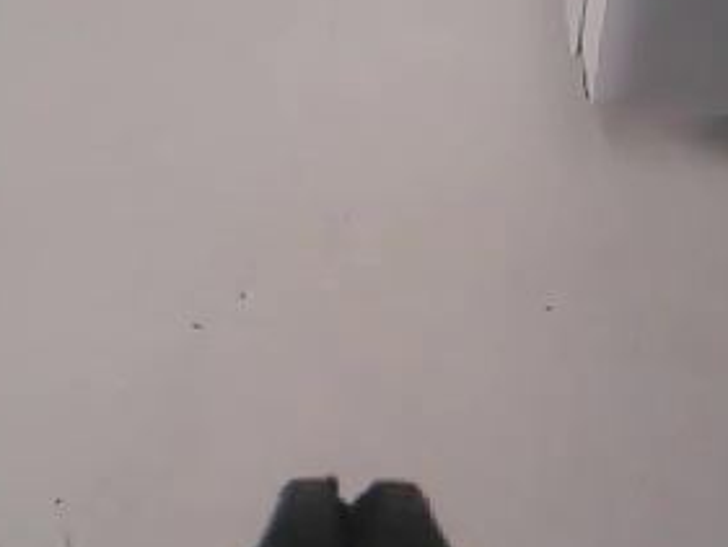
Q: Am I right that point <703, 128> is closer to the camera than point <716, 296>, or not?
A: No
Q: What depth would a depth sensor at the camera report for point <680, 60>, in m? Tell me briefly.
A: 0.35 m.
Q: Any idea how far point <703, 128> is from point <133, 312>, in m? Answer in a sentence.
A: The distance is about 0.18 m.
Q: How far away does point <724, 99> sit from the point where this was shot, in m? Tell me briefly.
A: Maybe 0.36 m.
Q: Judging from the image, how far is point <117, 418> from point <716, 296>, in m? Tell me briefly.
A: Looks like 0.16 m.
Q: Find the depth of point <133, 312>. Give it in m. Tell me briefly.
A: Roughly 0.34 m from the viewpoint.
